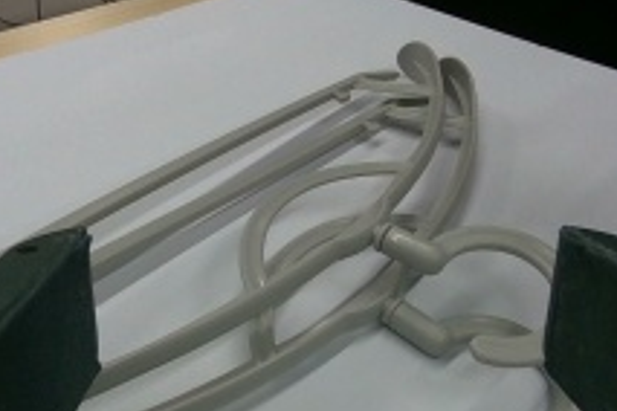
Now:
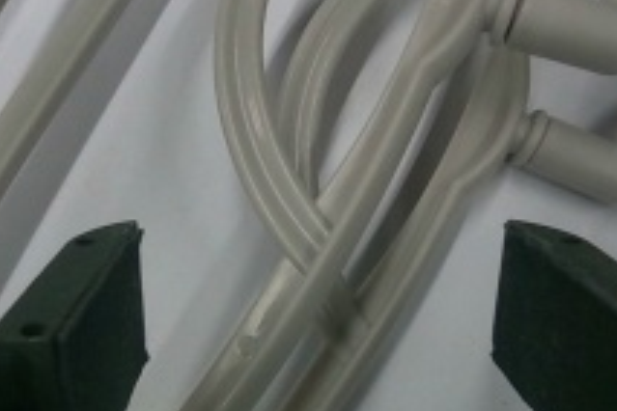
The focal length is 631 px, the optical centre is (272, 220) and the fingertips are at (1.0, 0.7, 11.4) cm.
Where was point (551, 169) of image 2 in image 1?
[400, 326]
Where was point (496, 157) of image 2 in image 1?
[371, 309]
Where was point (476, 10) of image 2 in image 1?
[367, 230]
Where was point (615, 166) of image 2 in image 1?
[433, 331]
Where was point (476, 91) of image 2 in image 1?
[373, 283]
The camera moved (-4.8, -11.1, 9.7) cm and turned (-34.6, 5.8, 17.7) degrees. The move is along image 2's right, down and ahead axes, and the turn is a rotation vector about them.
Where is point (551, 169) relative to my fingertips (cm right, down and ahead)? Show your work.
Same point in image 1: (400, 326)
Lens distortion: small
Without the rotation = (400, 326) rotated by (34.6, -5.8, -17.7) degrees = (308, -107)
Disparity in y = -107 - 169 = -276 px
Pixels from centre = -107 - 220 = -327 px
Depth = (focal length * move down - pixels from centre * move ahead) / disparity = (631 * (-11.1) - (-327) * 9.7) / (-276) = (-7004.1 - (-3171.9)) / (-276) = -3832.2 / (-276) = 13.9 cm
Right of the camera = (x - centre x) * depth / focal length = (551 - 272) * 13.9 / 631 = 6.1 cm
Down from the camera = (y - centre y) * depth / focal length = (169 - 220) * 13.9 / 631 = -1.1 cm
From the fingertips = (right, down, depth) - fingertips = (6.1, -1.1, 13.9) - (1.0, 0.7, 11.4) = (5.1, -1.8, 2.5) cm
If I closed now, would that point be between the fingertips? no
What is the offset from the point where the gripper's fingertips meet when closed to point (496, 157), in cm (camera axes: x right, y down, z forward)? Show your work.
Same point in image 1: (371, 309)
Lens distortion: small
Without the rotation = (371, 309) rotated by (34.6, -5.8, -17.7) degrees = (273, -118)
Disparity in y = -118 - 157 = -275 px
Pixels from centre = -118 - 220 = -338 px
Depth = (focal length * move down - pixels from centre * move ahead) / disparity = (631 * (-11.1) - (-338) * 9.7) / (-275) = (-7004.1 - (-3278.6)) / (-275) = -3725.5 / (-275) = 13.5 cm
Right of the camera = (x - centre x) * depth / focal length = (496 - 272) * 13.5 / 631 = 4.8 cm
Down from the camera = (y - centre y) * depth / focal length = (157 - 220) * 13.5 / 631 = -1.3 cm
From the fingertips = (right, down, depth) - fingertips = (4.8, -1.3, 13.5) - (1.0, 0.7, 11.4) = (3.8, -2.0, 2.1) cm
If I closed now, would that point be between the fingertips? no
